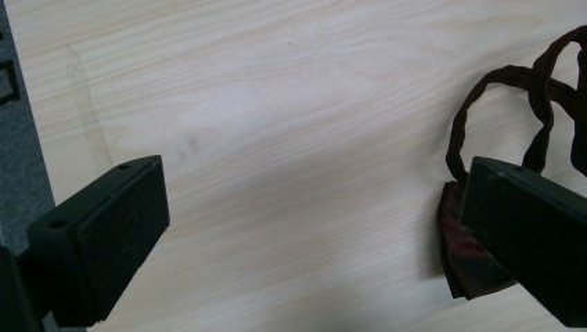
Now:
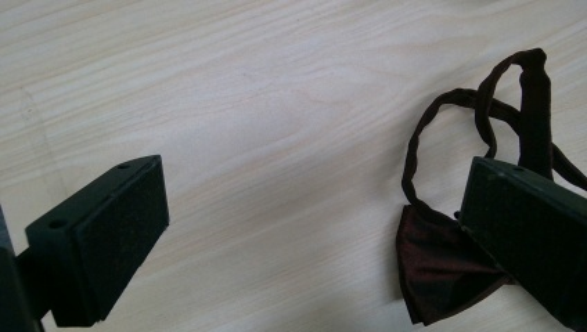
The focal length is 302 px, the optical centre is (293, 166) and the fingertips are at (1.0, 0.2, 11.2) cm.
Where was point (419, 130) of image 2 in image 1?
[464, 108]
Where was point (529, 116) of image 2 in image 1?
[583, 97]
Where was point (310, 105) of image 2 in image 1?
[354, 77]
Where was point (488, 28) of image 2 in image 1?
[541, 7]
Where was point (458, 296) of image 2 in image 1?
[503, 273]
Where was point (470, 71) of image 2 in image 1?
[520, 50]
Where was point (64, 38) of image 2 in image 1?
out of view
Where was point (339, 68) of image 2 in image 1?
[386, 42]
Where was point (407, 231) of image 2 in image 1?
[449, 207]
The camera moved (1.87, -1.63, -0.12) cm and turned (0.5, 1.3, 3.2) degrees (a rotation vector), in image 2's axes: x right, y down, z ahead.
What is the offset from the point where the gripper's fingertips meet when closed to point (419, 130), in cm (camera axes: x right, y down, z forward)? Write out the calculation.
Same point in image 1: (464, 108)
Lens distortion: small
With the camera's turn undone = (464, 108) rotated by (-0.5, -1.3, -3.2) degrees = (451, 102)
Shift in x = 451 − 419 = 32 px
Pixels from centre = 451 − 293 = 158 px
Depth = (focal length × move right − pixels from centre × move ahead) / shift = (302 × 1.87 − 158 × (-0.12)) / 32 = (564.74 − (-18.96)) / 32 = 583.7 / 32 = 18.2 cm
Right of the camera = (x − centre x) × depth / focal length = (419 − 293) × 18.2 / 302 = 7.6 cm
Down from the camera = (y − centre y) × depth / focal length = (130 − 166) × 18.2 / 302 = -2.2 cm
From the fingertips = (right, down, depth) − fingertips = (7.6, -2.2, 18.2) − (1.0, 0.2, 11.2) = (6.6, -2.4, 7.0) cm
Between the fingers? no
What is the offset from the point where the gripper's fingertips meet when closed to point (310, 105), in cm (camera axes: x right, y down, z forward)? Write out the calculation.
Same point in image 1: (354, 77)
Lens distortion: small
With the camera's turn undone = (354, 77) rotated by (-0.5, -1.3, -3.2) degrees = (342, 77)
Shift in x = 342 − 310 = 32 px
Pixels from centre = 342 − 293 = 49 px
Depth = (focal length × move right − pixels from centre × move ahead) / shift = (302 × 1.87 − 49 × (-0.12)) / 32 = (564.74 − (-5.88)) / 32 = 570.62 / 32 = 17.8 cm
Right of the camera = (x − centre x) × depth / focal length = (310 − 293) × 17.8 / 302 = 1.0 cm
Down from the camera = (y − centre y) × depth / focal length = (105 − 166) × 17.8 / 302 = -3.6 cm
From the fingertips = (right, down, depth) − fingertips = (1.0, -3.6, 17.8) − (1.0, 0.2, 11.2) = (0.0, -3.8, 6.6) cm
Between the fingers? no
